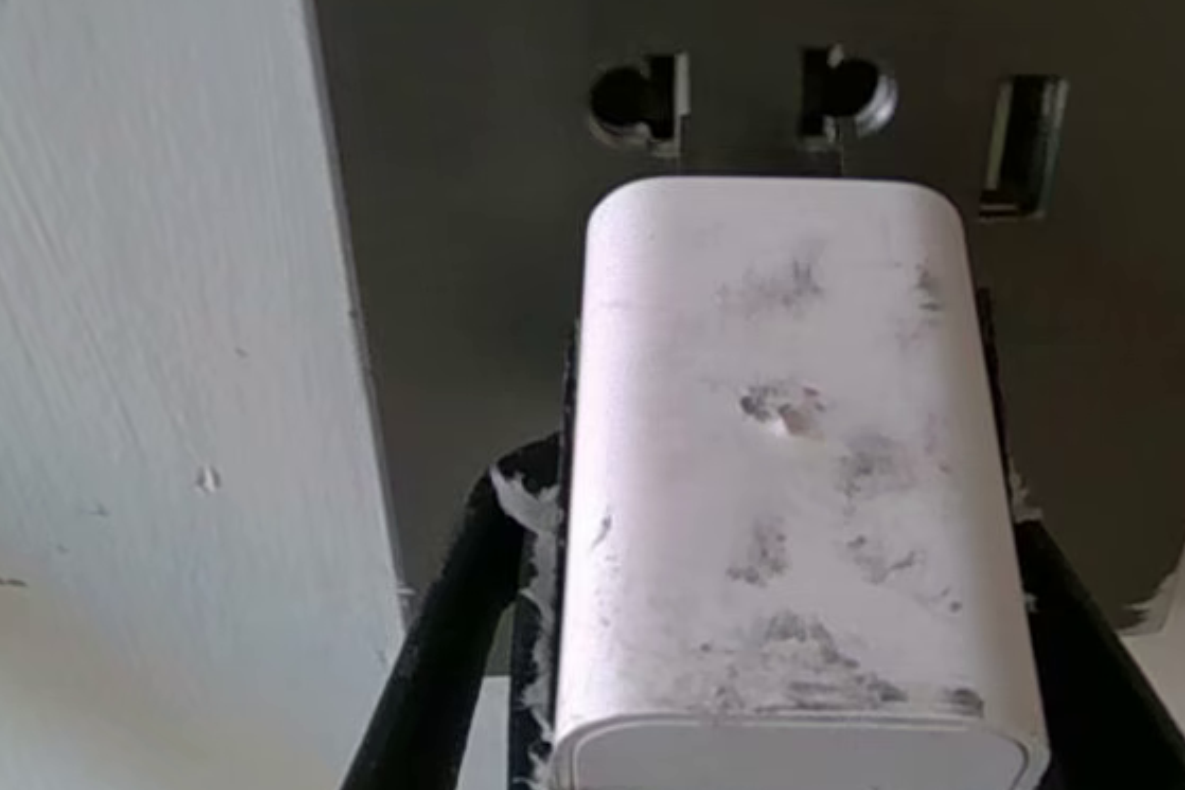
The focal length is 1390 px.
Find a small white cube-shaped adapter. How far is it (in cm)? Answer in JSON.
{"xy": [798, 761], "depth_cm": 8.7}
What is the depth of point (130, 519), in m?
0.152
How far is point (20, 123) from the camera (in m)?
0.124
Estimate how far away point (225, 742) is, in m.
0.174
